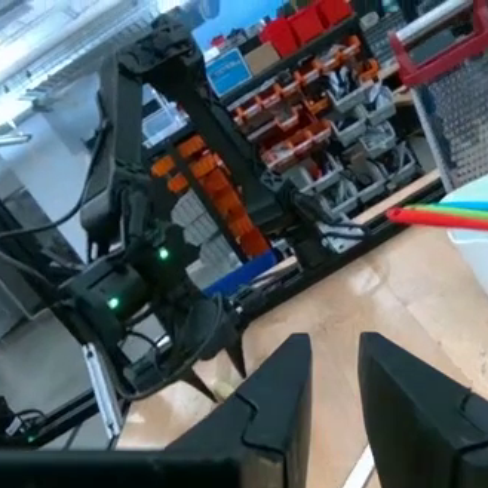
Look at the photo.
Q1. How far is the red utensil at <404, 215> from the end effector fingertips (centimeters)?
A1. About 37.9 centimeters.

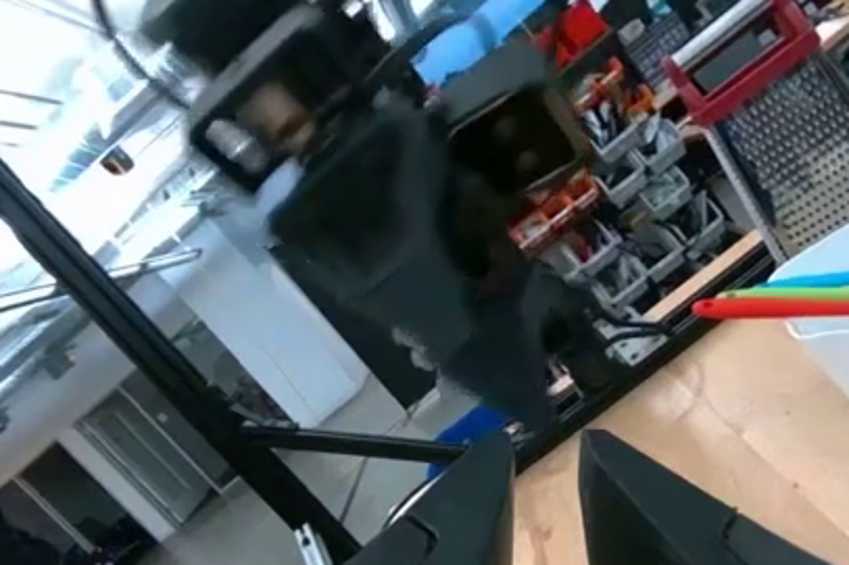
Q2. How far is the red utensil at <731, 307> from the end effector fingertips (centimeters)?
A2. About 39.3 centimeters.

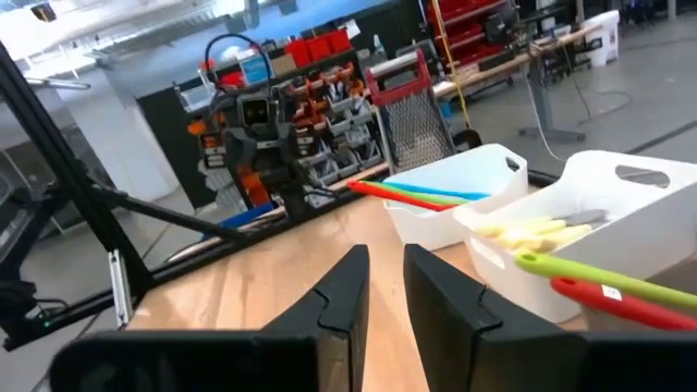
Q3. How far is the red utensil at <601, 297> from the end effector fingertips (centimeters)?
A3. About 18.5 centimeters.

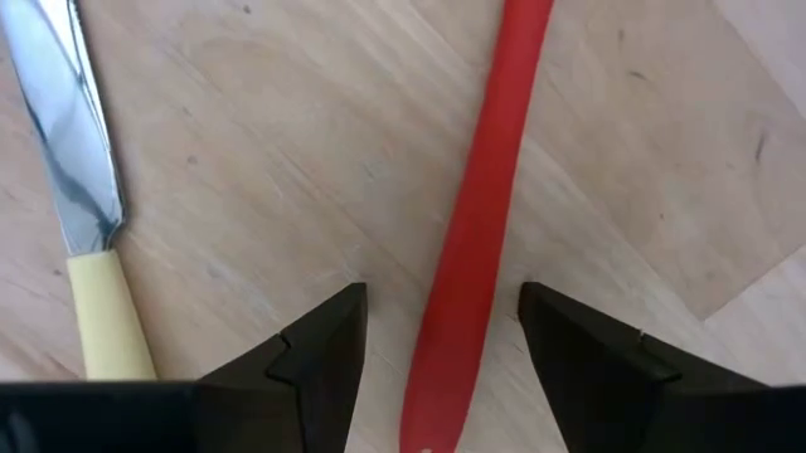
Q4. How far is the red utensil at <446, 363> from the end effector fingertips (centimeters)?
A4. About 1.7 centimeters.

